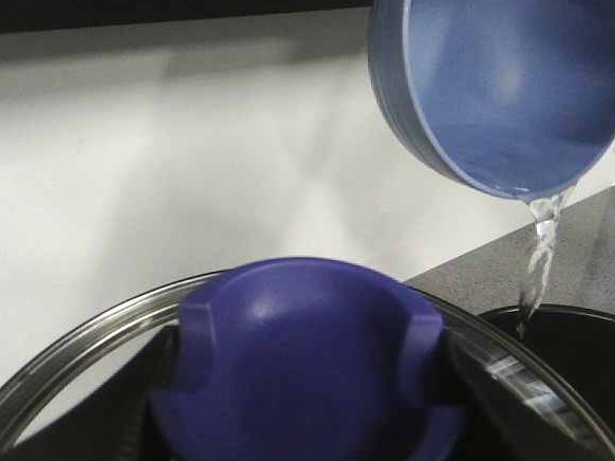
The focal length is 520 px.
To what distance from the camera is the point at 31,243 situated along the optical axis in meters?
0.325

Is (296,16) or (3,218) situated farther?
(296,16)

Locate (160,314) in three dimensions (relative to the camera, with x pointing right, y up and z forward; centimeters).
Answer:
(-5.1, -2.9, 18.1)

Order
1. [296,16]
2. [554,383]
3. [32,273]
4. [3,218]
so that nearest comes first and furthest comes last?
[554,383] → [3,218] → [32,273] → [296,16]

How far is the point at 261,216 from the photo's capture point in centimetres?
42.5

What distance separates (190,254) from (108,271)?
6.1 cm

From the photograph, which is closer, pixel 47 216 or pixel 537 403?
pixel 537 403

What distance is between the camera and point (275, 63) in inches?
14.81

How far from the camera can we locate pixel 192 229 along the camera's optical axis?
1.284ft

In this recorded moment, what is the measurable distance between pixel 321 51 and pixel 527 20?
0.164m

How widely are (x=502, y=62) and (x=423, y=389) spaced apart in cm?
22.4

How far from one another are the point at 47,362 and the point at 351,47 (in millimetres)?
333

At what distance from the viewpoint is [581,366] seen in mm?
338

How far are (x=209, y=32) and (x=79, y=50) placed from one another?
0.269ft

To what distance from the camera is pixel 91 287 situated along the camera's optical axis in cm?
36.1

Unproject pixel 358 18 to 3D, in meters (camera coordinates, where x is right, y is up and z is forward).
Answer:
(0.040, 0.166, 0.405)

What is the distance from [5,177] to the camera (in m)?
0.300

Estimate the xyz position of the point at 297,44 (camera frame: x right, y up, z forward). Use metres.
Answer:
(-0.007, 0.136, 0.381)

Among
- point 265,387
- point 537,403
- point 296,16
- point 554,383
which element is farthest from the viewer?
point 296,16

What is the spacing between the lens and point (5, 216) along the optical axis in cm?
30.9

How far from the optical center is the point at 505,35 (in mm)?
274

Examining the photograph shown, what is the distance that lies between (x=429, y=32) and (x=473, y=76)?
0.112 ft

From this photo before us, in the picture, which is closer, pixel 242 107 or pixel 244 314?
pixel 244 314
